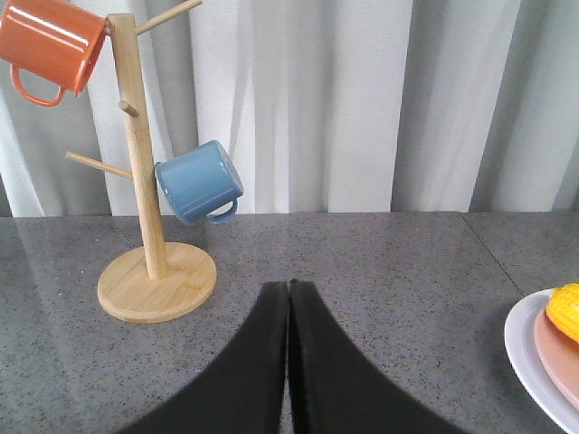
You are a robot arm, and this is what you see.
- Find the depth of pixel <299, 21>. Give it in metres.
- It's 0.543 m away.
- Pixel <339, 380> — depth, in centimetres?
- Its depth is about 7.0 cm.
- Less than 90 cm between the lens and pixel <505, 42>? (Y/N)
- Y
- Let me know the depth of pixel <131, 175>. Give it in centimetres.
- Approximately 45.7 cm.
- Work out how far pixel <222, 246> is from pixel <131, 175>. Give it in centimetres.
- roughly 17.6 cm
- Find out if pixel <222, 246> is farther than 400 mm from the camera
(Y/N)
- Y
